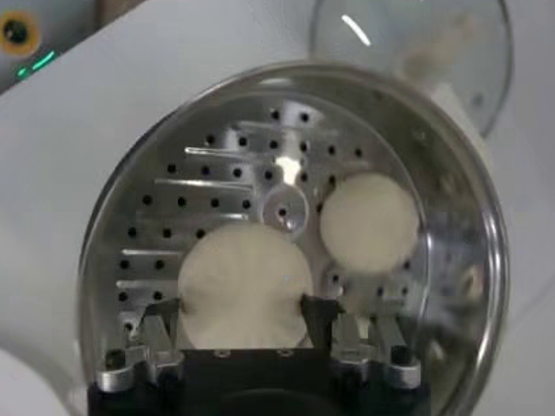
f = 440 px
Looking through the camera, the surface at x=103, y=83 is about 0.420 m away.
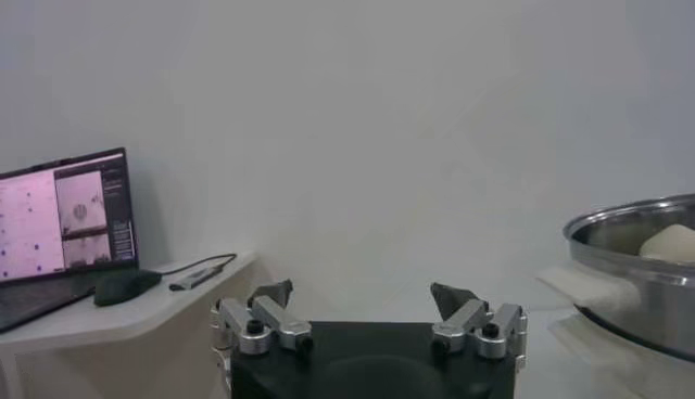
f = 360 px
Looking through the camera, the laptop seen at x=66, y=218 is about 0.739 m away.
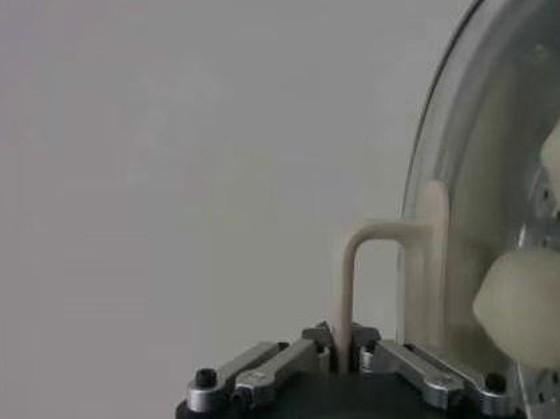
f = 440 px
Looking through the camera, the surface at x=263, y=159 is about 0.537 m away.
